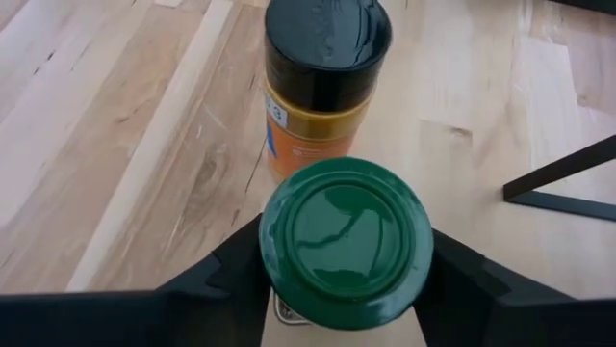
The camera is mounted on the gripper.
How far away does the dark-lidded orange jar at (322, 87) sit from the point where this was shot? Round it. 10 centimetres
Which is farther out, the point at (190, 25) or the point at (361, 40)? the point at (190, 25)
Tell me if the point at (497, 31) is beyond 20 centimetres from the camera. yes
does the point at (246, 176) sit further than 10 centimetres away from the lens yes
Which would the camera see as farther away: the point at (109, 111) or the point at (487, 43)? the point at (487, 43)
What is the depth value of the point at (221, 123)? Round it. 21 centimetres
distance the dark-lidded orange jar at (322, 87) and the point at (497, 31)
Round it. 25 centimetres
